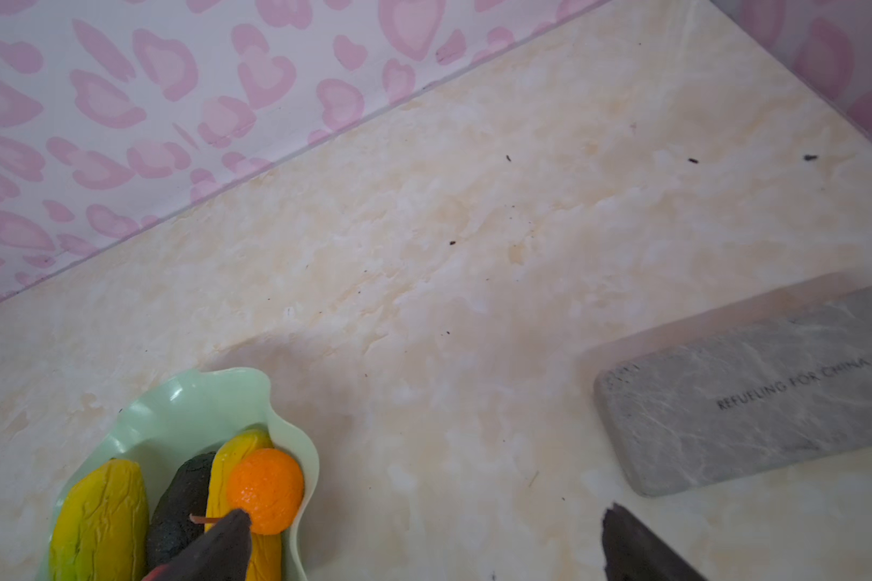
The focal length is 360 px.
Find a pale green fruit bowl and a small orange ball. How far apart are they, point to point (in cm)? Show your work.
Pale green fruit bowl: at (177, 423), depth ≈ 29.1 cm
Small orange ball: at (266, 479), depth ≈ 22.6 cm
Difference in the image plane ≈ 10.1 cm
Depth difference = 29.1 - 22.6 = 6.5 cm
Straight-line distance = √(difference in the image plane² + depth difference²) = √(10.1² + 6.5²) = 12.0 cm
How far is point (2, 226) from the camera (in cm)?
50.1
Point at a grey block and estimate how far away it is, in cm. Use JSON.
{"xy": [821, 381], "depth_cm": 17.7}
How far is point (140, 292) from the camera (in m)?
0.452
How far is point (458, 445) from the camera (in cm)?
25.5
